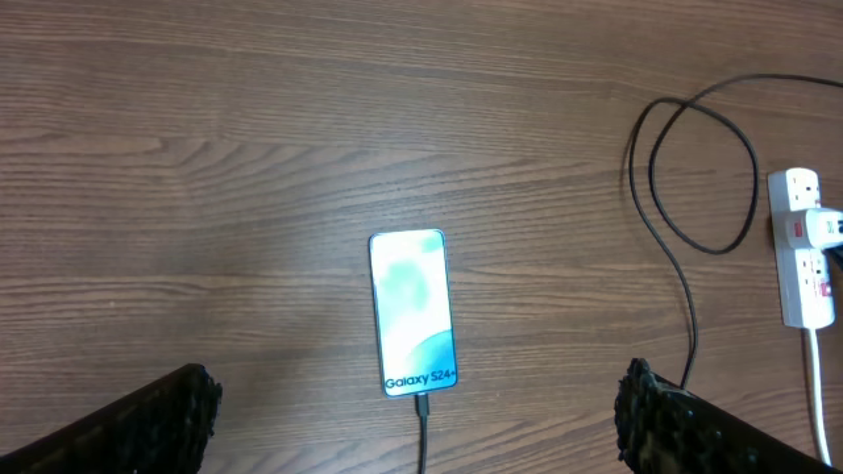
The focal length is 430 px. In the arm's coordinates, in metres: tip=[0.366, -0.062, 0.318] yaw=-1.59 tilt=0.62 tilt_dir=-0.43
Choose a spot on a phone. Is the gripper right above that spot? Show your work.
Phone: at (416, 346)
Going straight down, the gripper lands at: (324, 307)
Gap right in the picture ≈ 0.089 m
Gap up in the picture ≈ -0.038 m
Picture right, in the arm's axes = (cos(yaw), sin(yaw)) = (cos(-1.59), sin(-1.59)) = (-0.019, -1.000)
Picture up, in the arm's axes = (-sin(yaw), cos(yaw)) = (1.000, -0.019)
Move = gap right · picture right + gap up · picture up = 0.089 · (-0.019, -1.000) + (-0.038) · (1.000, -0.019) = (-0.040, -0.088) m
New position = tip + move = (0.366, -0.062) + (-0.040, -0.088) = (0.326, -0.150) m
Length of the move = √((-0.040)² + (-0.088)²) = 0.097 m
Lined up (within 0.02 m)? 0.097 ≥ 0.02, so no
